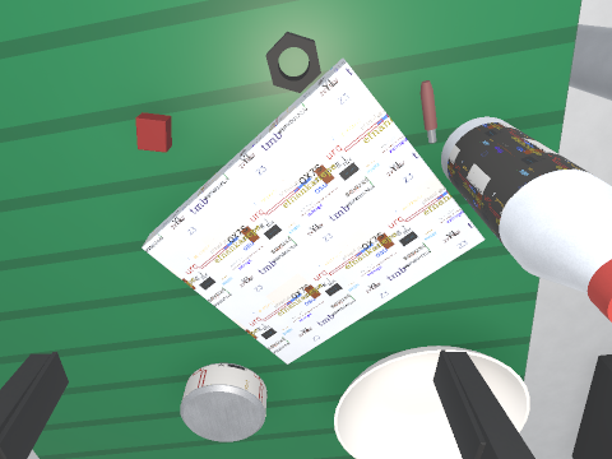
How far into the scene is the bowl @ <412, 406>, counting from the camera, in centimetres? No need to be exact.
45 centimetres

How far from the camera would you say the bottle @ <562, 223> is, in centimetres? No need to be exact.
19 centimetres

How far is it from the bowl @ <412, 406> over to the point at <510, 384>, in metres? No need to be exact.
0.10 metres

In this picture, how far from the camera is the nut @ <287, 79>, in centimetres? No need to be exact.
27 centimetres

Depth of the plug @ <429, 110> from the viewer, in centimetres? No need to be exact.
29 centimetres

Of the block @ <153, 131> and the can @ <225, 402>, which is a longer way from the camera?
the can

